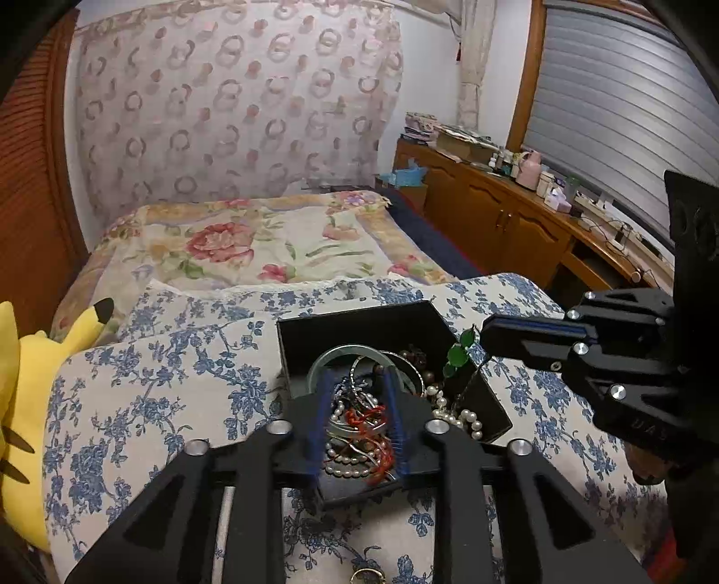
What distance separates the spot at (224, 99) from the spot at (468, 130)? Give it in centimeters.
Roughly 161 cm.

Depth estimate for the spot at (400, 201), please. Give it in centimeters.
Estimated at 130 cm.

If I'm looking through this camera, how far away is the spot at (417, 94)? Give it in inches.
About 66 in from the camera.

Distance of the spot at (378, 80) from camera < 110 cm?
no

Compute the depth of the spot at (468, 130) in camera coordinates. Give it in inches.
Roughly 59 in from the viewpoint.

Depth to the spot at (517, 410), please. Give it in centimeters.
Maybe 22 cm.

